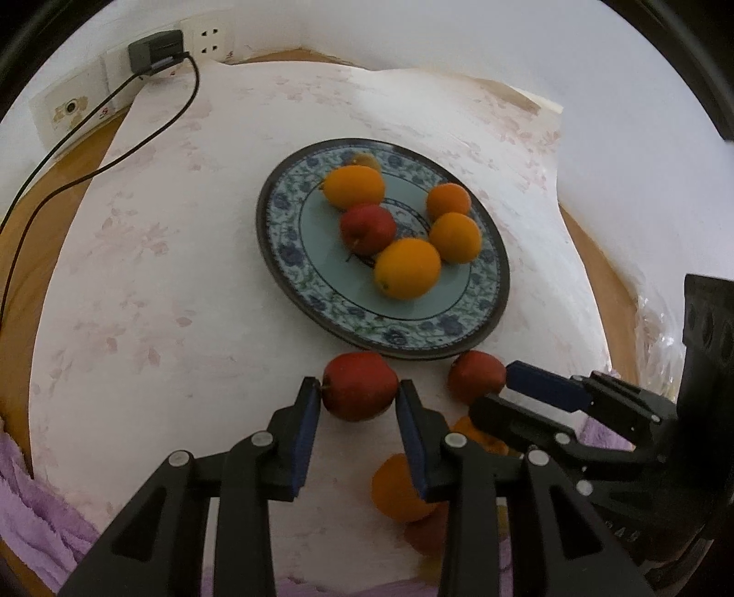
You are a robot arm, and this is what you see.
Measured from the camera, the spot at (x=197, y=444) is four inches away.
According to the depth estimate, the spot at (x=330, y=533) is four inches from the camera.
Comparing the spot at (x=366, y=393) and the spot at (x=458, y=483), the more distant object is the spot at (x=366, y=393).
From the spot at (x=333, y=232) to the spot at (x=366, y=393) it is four inches.
